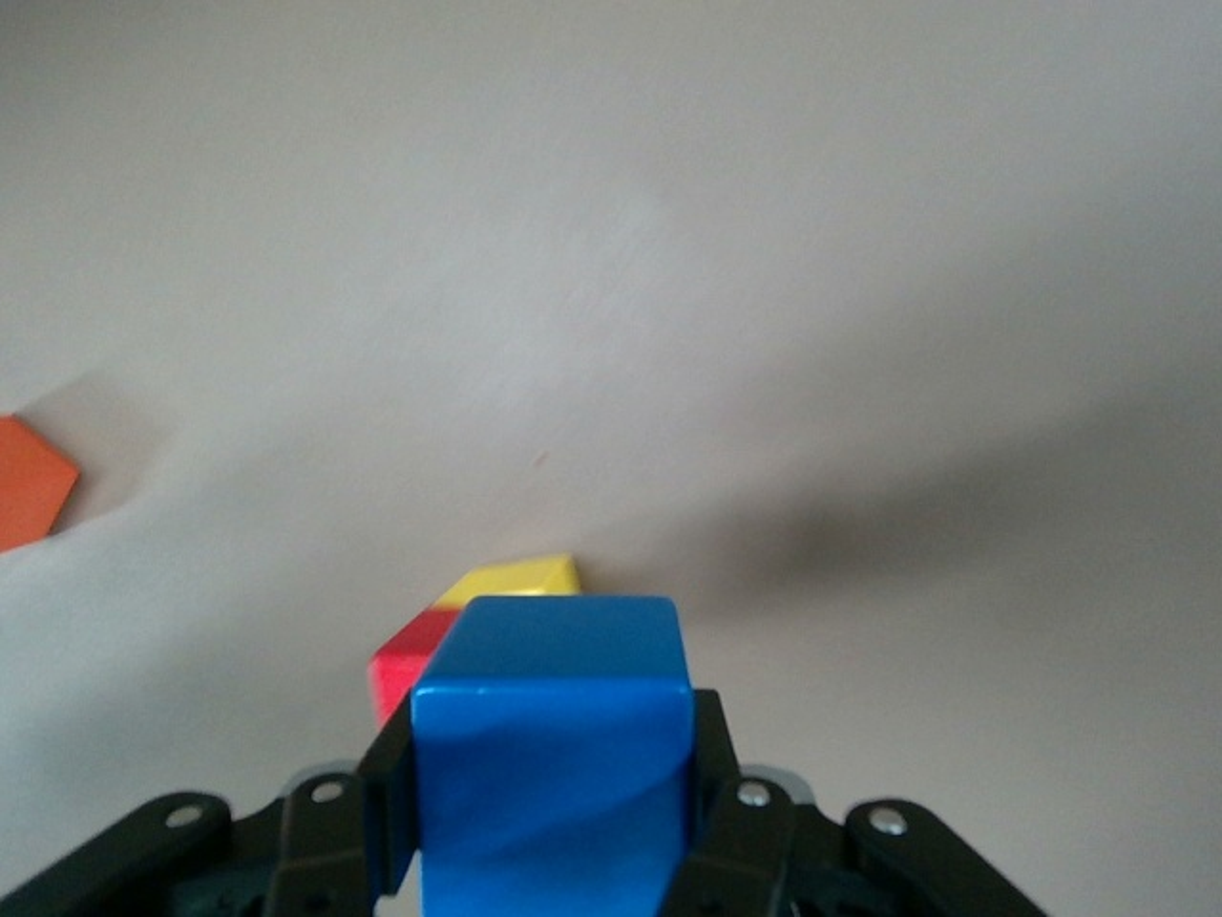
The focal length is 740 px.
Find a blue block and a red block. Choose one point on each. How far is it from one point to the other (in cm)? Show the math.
Blue block: pixel (554, 711), depth ≈ 13.0 cm
Red block: pixel (396, 667), depth ≈ 22.9 cm
Gap in the image plane ≈ 6.1 cm
Depth gap = 22.9 - 13.0 = 9.9 cm
Total distance = √(gap in the image plane² + depth gap²) = √(6.1² + 9.9²) = 11.6 cm
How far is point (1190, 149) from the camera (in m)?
0.268
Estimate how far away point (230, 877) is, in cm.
10.3
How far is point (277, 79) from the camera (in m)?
0.319
